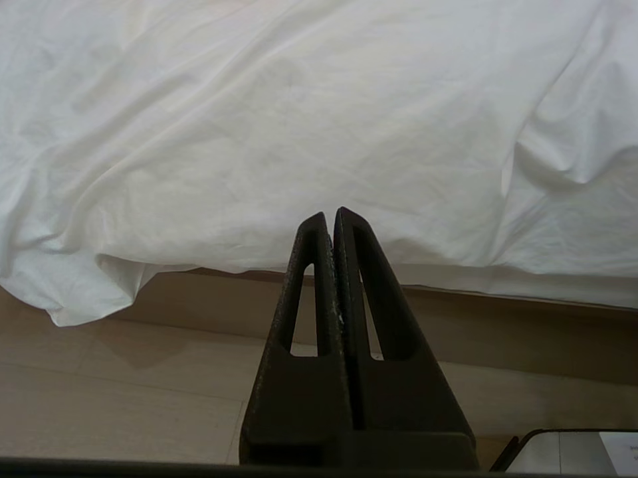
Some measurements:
**Report the depth value at the duvet seen at (266, 120).
(A) 14 inches
(B) 6 inches
(C) 9 inches**
(A)

**Checking: how far is the spot at (153, 348) from my camera right now?
(A) 34 inches
(B) 17 inches**
(A)

**Estimate how far from the lens the spot at (161, 421) is.
(A) 31 inches
(B) 18 inches**
(A)

**Checking: how far is the spot at (347, 126) from my camera right now?
(A) 9 inches
(B) 14 inches**
(B)

**i need the depth for the spot at (78, 267)
(A) 18 inches
(B) 40 inches
(C) 27 inches
(D) 59 inches**
(A)

**What's the distance between the duvet seen at (266, 120) and the spot at (153, 348)?
(A) 10 inches
(B) 26 inches
(C) 16 inches**
(B)

**How far off is the spot at (347, 126) from the spot at (179, 245)?
(A) 4 inches
(B) 7 inches
(C) 14 inches
(D) 2 inches**
(B)

**how far the spot at (22, 203) from the spot at (161, 421)
(A) 20 inches
(B) 10 inches**
(A)

